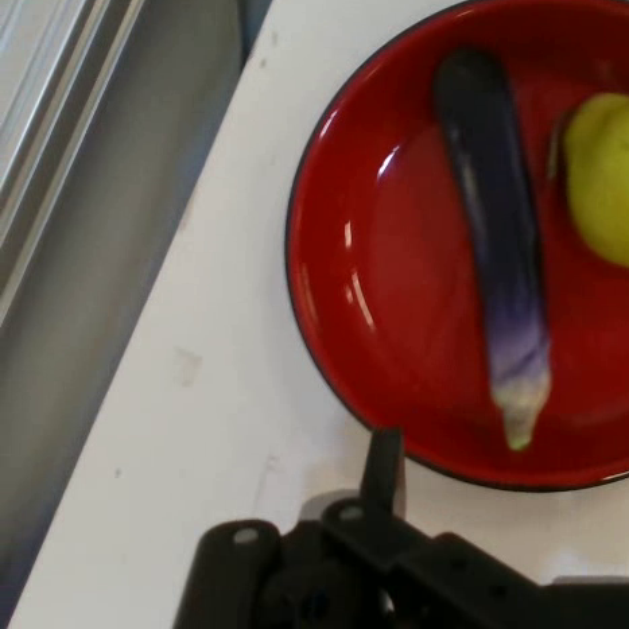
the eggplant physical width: 31 millimetres.
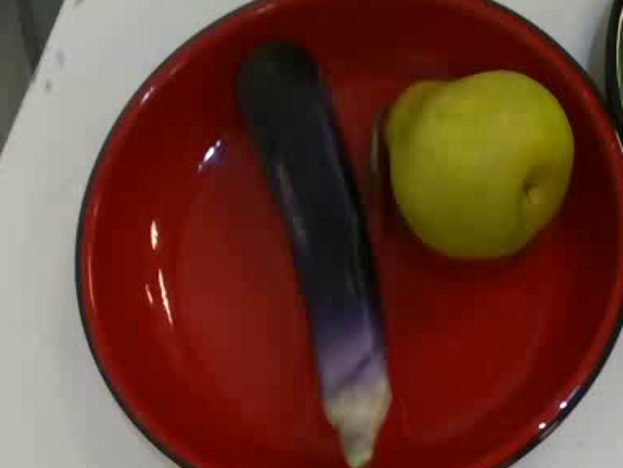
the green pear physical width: 76 millimetres.
